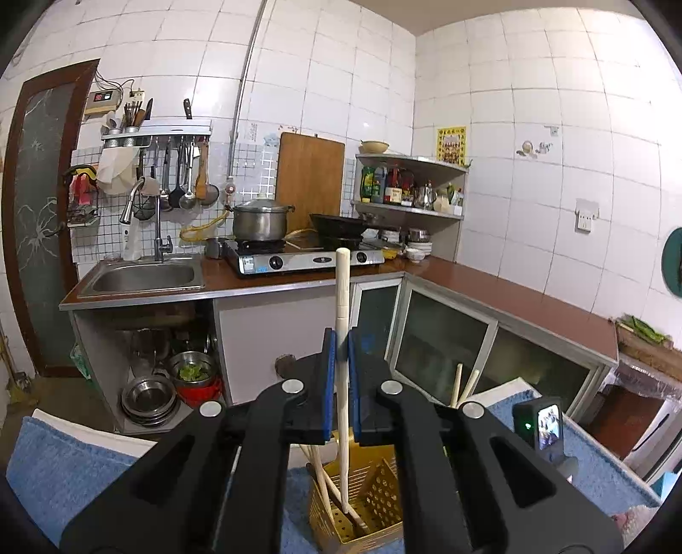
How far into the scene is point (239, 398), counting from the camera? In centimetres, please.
104.1 centimetres
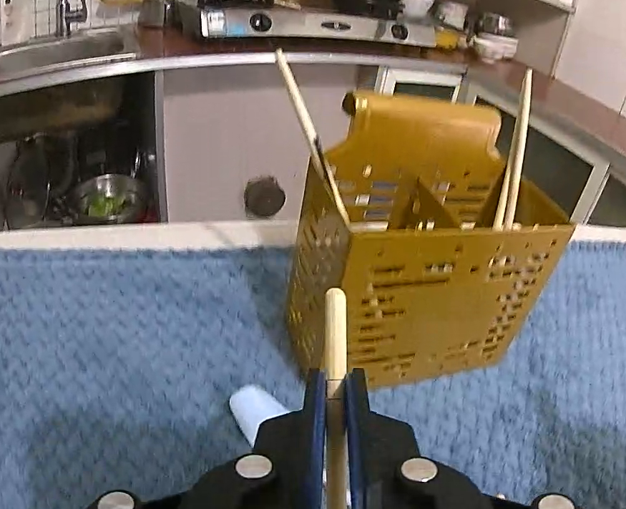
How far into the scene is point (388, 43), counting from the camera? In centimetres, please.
117.1 centimetres
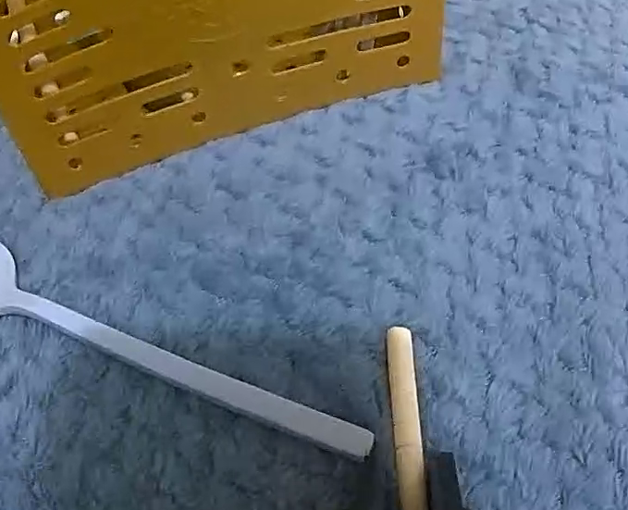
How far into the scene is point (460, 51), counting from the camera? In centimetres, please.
21.6 centimetres
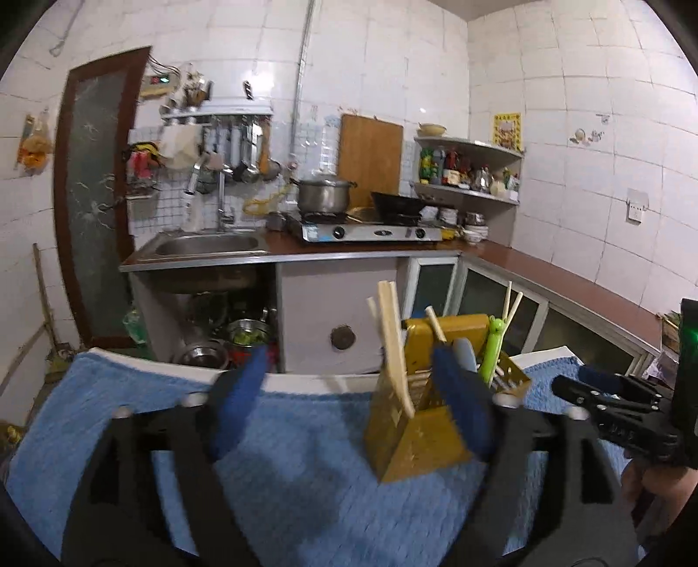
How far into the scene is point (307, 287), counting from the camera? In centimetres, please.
108.9 centimetres
